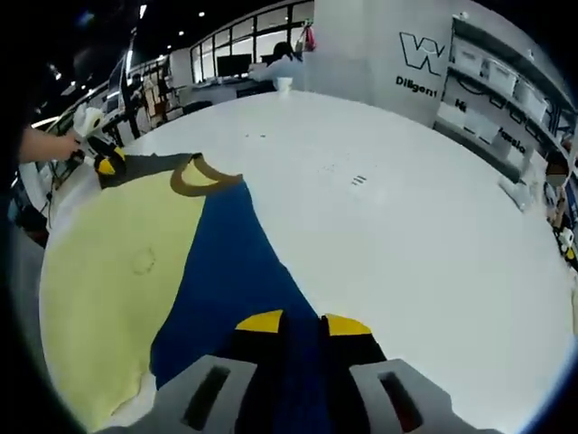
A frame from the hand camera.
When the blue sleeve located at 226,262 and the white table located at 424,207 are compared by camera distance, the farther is the white table.
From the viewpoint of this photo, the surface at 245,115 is forty-four centimetres away.
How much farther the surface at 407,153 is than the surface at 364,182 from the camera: eight centimetres.
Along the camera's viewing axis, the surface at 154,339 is nine centimetres out.
